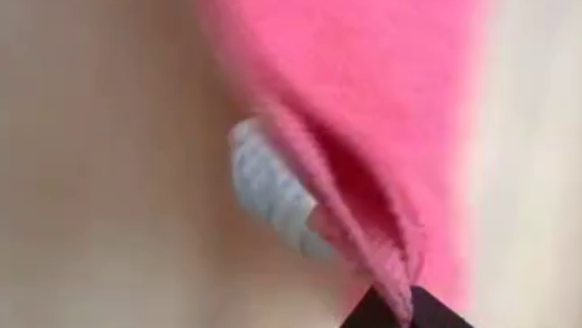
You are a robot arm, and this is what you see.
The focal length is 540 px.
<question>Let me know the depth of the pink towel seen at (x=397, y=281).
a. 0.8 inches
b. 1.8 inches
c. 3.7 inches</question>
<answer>c.</answer>
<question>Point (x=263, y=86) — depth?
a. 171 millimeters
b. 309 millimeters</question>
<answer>a.</answer>
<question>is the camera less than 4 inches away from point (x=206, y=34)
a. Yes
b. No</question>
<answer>b.</answer>
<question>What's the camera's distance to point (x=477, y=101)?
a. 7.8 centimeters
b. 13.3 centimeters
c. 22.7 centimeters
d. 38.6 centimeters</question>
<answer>c.</answer>
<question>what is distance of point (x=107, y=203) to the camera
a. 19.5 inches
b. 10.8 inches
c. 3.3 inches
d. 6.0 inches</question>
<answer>d.</answer>
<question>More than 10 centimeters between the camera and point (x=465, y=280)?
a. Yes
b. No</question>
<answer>a.</answer>
